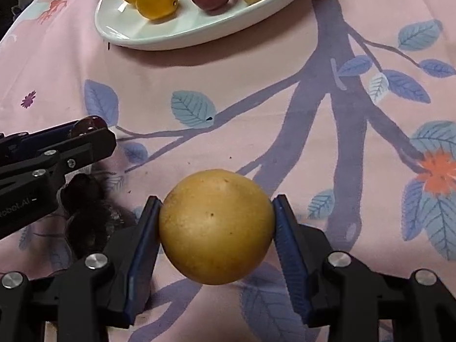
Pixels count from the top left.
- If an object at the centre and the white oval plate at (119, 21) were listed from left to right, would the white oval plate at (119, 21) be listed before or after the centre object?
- Before
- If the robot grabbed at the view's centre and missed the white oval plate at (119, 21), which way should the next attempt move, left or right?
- Left
